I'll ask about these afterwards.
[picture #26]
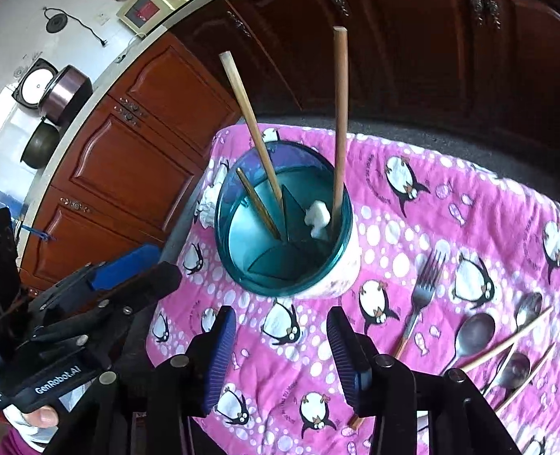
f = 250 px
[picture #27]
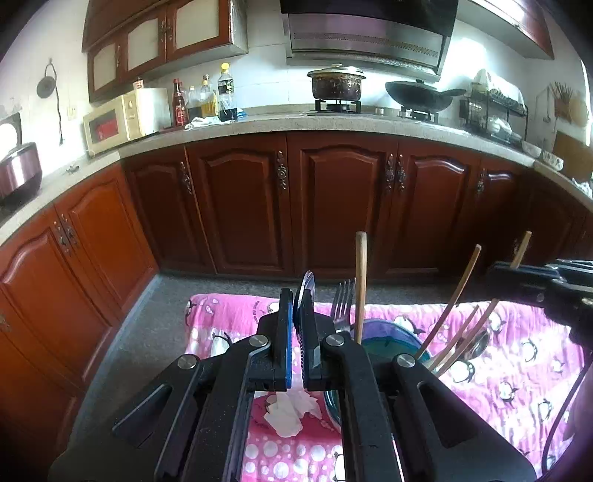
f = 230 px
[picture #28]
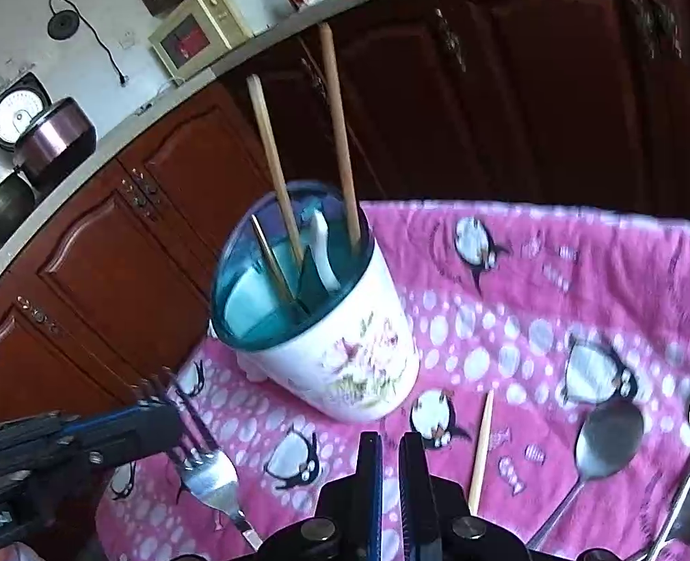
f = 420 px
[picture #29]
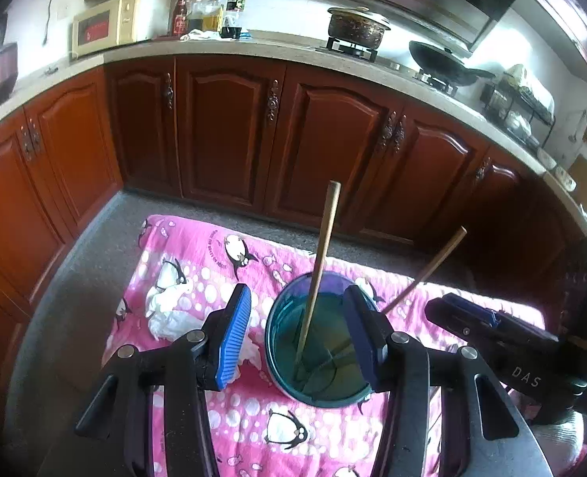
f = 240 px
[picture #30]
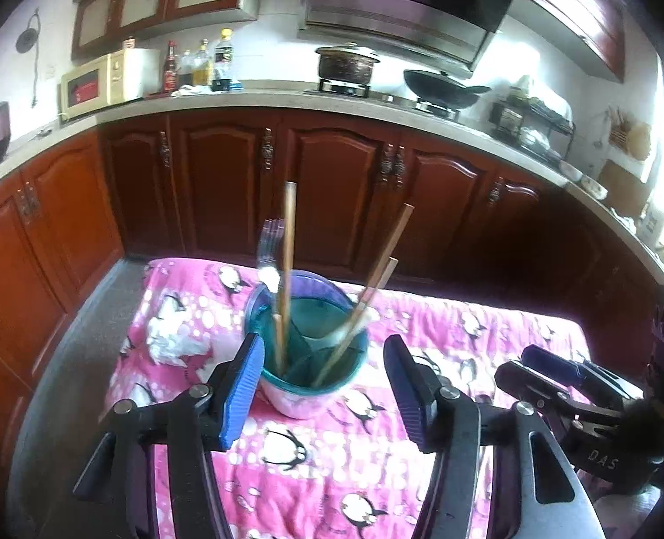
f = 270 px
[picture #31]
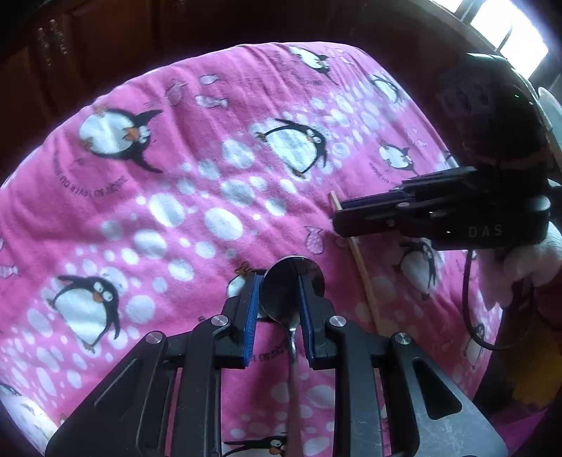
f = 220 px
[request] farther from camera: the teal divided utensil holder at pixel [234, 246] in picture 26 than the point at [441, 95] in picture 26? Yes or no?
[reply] no
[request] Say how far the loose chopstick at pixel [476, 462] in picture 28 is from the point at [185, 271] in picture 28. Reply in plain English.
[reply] Taking depth into account, the loose chopstick at pixel [476, 462] in picture 28 and the point at [185, 271] in picture 28 are 45.3in apart.
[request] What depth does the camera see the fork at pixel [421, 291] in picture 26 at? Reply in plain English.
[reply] The fork at pixel [421, 291] in picture 26 is at a depth of 8.9in.
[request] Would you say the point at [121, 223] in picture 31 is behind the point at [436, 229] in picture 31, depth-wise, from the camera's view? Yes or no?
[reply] yes
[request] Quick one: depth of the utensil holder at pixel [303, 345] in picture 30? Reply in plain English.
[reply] The distance from the camera to the utensil holder at pixel [303, 345] in picture 30 is 10.9in.
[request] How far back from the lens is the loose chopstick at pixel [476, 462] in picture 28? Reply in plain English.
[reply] Looking through the camera, the loose chopstick at pixel [476, 462] in picture 28 is about 9.0in away.
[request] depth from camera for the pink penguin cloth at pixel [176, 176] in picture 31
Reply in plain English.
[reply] The pink penguin cloth at pixel [176, 176] in picture 31 lies at roughly 4.8in from the camera.
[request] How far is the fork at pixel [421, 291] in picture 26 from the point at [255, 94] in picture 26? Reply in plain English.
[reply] Straight-line distance, the fork at pixel [421, 291] in picture 26 to the point at [255, 94] in picture 26: 47.7in.
